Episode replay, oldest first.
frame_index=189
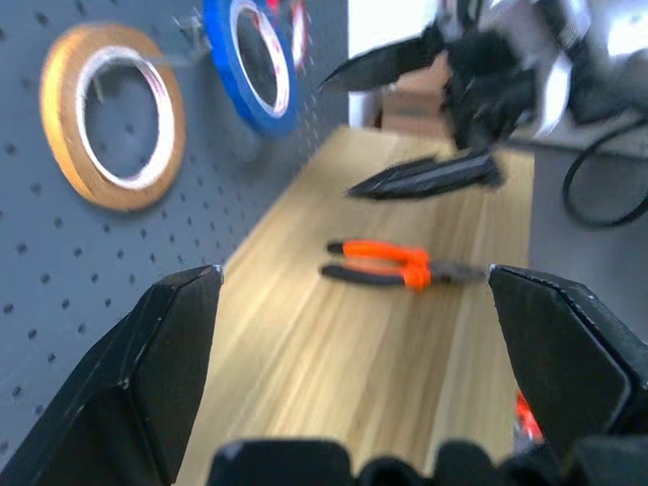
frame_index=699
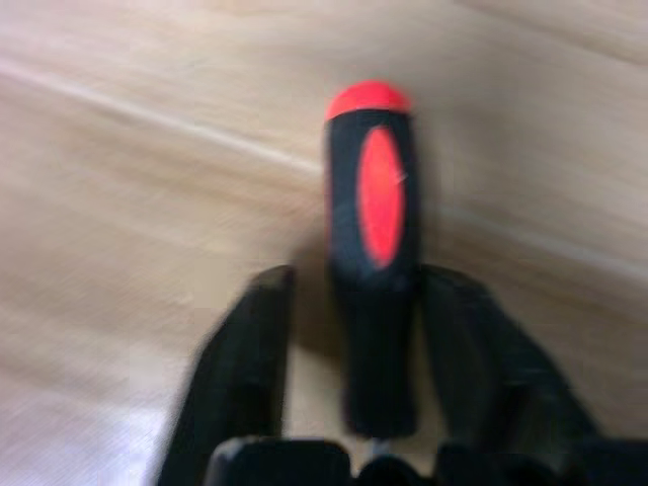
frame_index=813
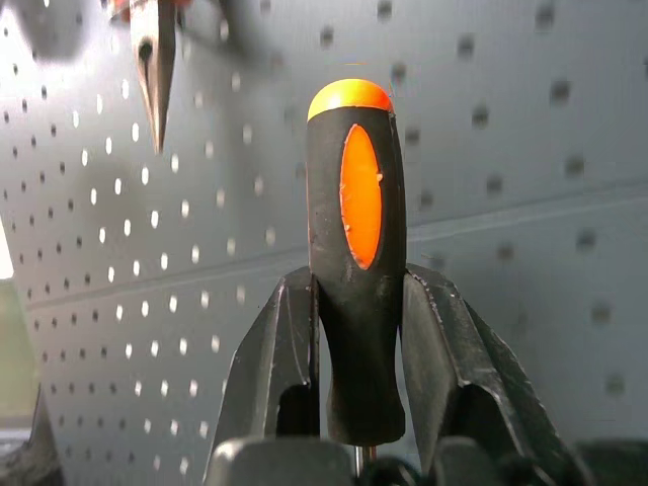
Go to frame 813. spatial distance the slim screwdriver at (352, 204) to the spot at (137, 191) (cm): 18.0
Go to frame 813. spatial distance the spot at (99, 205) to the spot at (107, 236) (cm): 2.0
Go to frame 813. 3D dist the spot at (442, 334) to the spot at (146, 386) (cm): 21.0
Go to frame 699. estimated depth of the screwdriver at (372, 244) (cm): 9.7
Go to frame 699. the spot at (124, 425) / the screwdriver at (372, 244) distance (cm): 7.9
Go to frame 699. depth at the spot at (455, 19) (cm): 12.2
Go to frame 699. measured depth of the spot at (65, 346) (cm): 10.5
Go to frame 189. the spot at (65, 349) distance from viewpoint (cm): 24.3
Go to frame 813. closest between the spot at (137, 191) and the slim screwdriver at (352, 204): slim screwdriver at (352, 204)
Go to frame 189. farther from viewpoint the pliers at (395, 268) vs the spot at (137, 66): pliers at (395, 268)
